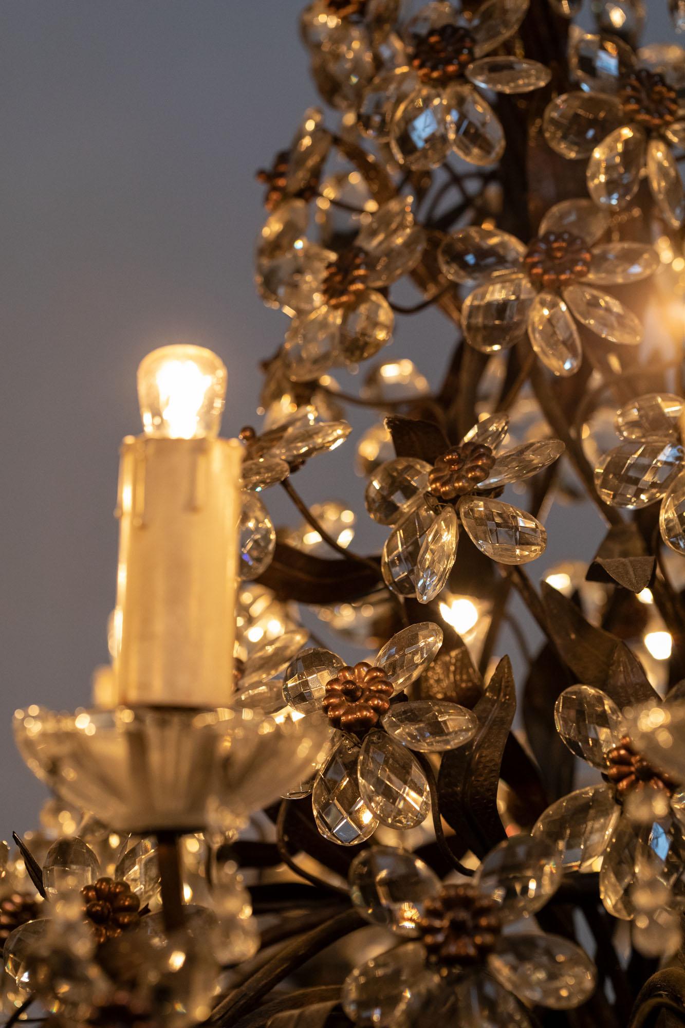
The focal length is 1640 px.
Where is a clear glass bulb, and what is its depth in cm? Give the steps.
Position in the image: (181, 391)
Edge pixels: (181, 438), (182, 343)
Size in the image = sqrt((182 - 181)^2 + (438 - 343)^2) = 95 px
Actual size: about 2.5 cm
Depth = focal length * actual size / size in the image = 1640 * 2.5 / 95 = 43.2 cm
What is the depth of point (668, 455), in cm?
46.1
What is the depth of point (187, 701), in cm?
37.5
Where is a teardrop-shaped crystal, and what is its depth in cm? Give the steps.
Position in the image: (341, 797)
Edge pixels: (343, 736), (346, 845)
Size in the image = sqrt((346 - 343)^2 + (845 - 736)^2) = 109 px
Actual size: about 3.0 cm
Depth = focal length * actual size / size in the image = 1640 * 3.0 / 109 = 45.1 cm
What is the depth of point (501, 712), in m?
0.45
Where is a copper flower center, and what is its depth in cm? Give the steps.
Position in the image: (460, 926)
Edge pixels: (433, 961), (482, 895)
Size in the image = sqrt((482 - 433)^2 + (961 - 895)^2) = 82 px
Actual size: about 1.9 cm
Depth = focal length * actual size / size in the image = 1640 * 1.9 / 82 = 38.0 cm
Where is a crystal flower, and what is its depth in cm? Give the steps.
Position in the image: (462, 939)
Edge pixels: (355, 968), (581, 950)
Size in the image = sqrt((581 - 355)^2 + (968 - 950)^2) = 227 px
Actual size: about 5.3 cm
Depth = focal length * actual size / size in the image = 1640 * 5.3 / 227 = 38.3 cm
